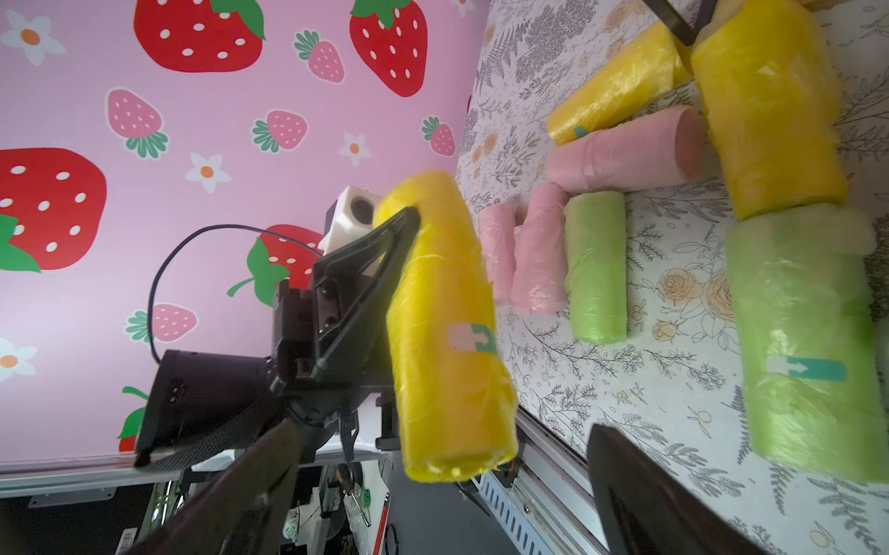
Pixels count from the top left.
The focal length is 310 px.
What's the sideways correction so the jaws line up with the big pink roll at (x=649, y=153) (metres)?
Maybe 0.178 m right.
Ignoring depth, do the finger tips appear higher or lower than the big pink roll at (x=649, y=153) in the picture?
In the picture, the finger tips appear lower than the big pink roll at (x=649, y=153).
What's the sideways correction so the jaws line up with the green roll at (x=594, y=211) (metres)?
Maybe 0.150 m right.
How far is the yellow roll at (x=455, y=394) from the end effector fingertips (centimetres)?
It measures 1.7 cm.
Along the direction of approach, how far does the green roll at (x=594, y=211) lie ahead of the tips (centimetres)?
Approximately 23.7 cm.
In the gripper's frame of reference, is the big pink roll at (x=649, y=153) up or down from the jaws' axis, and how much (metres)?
You'd move 0.054 m up.
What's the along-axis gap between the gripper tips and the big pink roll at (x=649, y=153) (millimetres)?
That'd be 218 mm.
